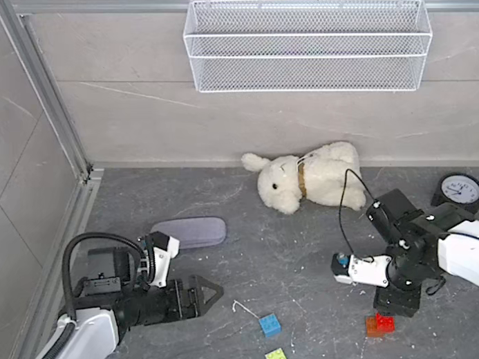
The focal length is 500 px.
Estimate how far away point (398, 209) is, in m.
0.731
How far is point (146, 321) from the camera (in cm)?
76.9
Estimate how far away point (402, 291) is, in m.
0.792
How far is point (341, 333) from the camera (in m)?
0.954
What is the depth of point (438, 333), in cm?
95.5
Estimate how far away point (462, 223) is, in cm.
64.1
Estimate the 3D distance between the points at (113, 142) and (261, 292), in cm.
53.7
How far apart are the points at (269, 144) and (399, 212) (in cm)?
56.3
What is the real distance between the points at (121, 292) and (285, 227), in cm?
49.0
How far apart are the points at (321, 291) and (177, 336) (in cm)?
29.0
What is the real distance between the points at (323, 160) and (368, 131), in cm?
16.6
